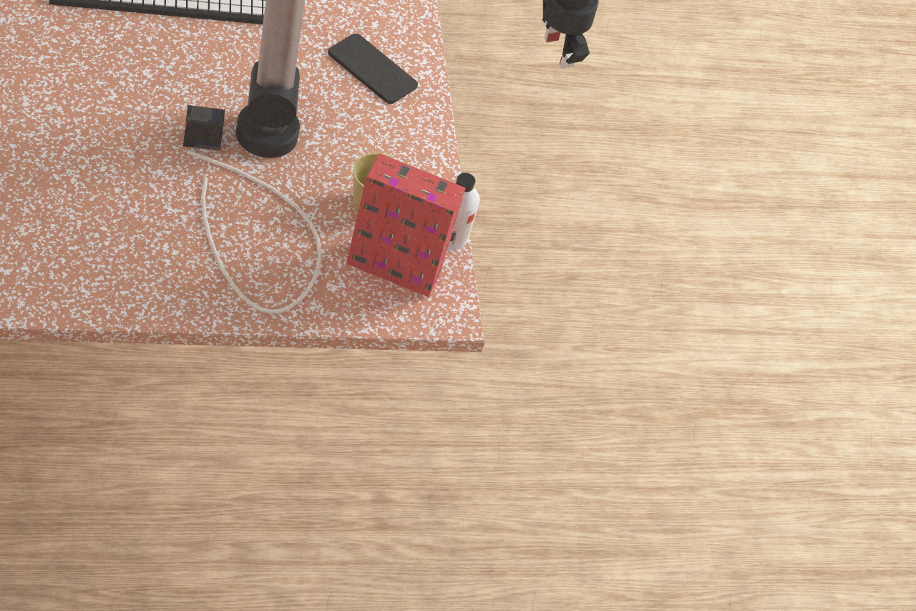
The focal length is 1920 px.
**From this vantage point, how far off is the box at <204, 127>?**
3.16 m

**How far is the phone at <373, 68> from me, looking through this camera?**
3.38 m

**Quick one: depth of the point at <174, 55>?**
3.32 m

**In this picture, how far from the camera is the point at <814, 519>?**
3.73 m

**How far is the phone at <373, 68> located from the box at <204, 127>?**
0.37 m

